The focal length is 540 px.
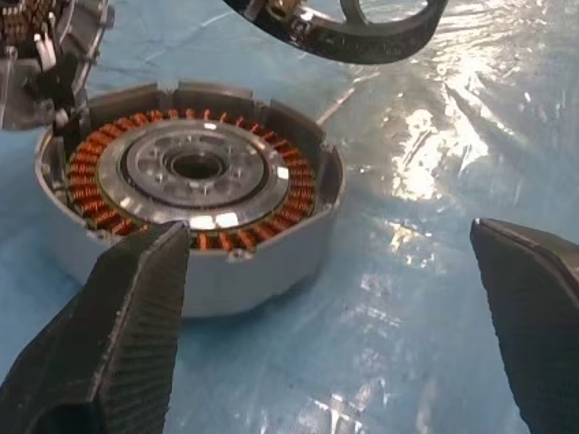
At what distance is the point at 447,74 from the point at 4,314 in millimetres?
279

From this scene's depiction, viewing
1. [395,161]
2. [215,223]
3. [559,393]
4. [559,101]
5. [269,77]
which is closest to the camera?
[559,393]

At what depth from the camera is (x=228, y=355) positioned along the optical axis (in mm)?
151

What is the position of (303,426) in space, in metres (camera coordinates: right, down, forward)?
(0.004, 0.053, 0.139)

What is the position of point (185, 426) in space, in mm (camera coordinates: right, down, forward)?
(-26, 52, 134)

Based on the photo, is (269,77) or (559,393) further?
(269,77)

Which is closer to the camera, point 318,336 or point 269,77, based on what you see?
point 318,336

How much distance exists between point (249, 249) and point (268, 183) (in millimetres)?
34

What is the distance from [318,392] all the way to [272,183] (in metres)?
0.062

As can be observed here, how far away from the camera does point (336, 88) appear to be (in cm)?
29.3

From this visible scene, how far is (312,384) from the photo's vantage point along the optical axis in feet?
0.488

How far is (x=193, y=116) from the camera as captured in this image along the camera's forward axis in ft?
0.635

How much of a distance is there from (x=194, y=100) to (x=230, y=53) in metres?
0.119

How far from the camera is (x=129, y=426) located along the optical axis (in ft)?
0.228

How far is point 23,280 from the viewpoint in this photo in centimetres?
15.9

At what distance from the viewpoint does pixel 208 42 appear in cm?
31.2

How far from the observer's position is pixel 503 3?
47.3 cm

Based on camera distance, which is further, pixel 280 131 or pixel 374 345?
pixel 280 131

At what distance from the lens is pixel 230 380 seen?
5.74 inches

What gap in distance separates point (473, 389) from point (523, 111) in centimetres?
20.6

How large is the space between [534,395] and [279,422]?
7.2 centimetres

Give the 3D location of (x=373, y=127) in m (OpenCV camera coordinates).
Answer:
(0.042, -0.044, 0.265)

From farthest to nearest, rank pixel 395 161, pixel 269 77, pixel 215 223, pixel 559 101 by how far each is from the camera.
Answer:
pixel 559 101 → pixel 269 77 → pixel 395 161 → pixel 215 223
